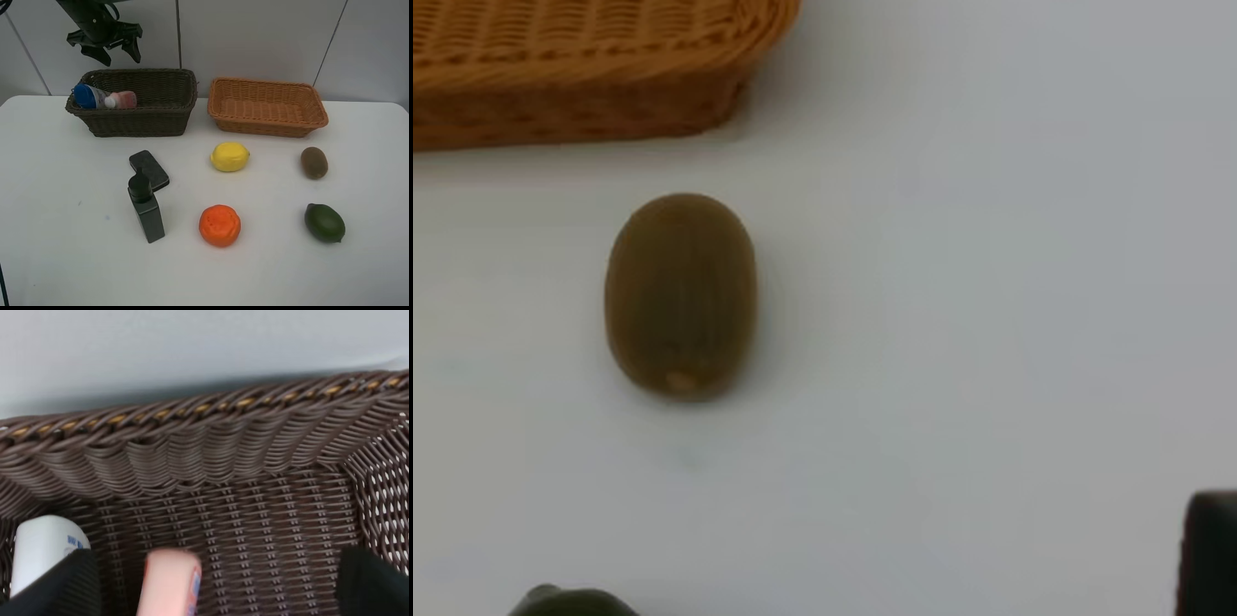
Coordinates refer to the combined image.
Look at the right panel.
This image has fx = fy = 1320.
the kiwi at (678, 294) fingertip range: 32.4 cm
